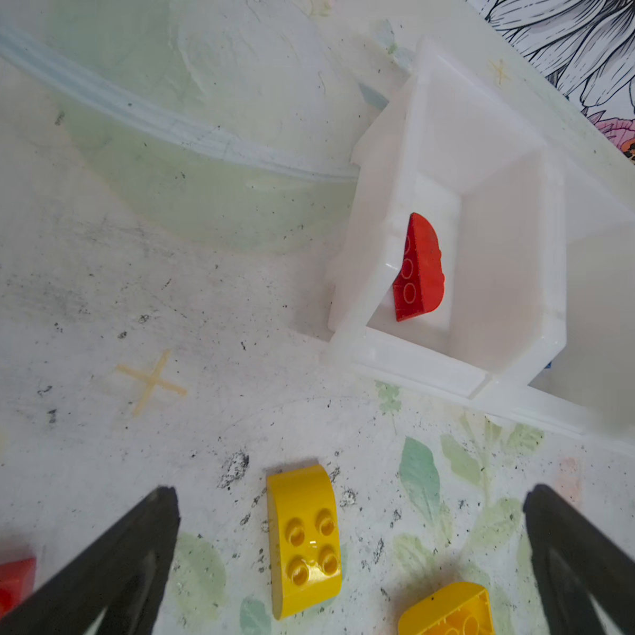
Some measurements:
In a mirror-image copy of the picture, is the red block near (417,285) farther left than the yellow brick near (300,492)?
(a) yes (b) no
a

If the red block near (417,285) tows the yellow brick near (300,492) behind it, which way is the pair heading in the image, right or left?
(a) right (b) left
a

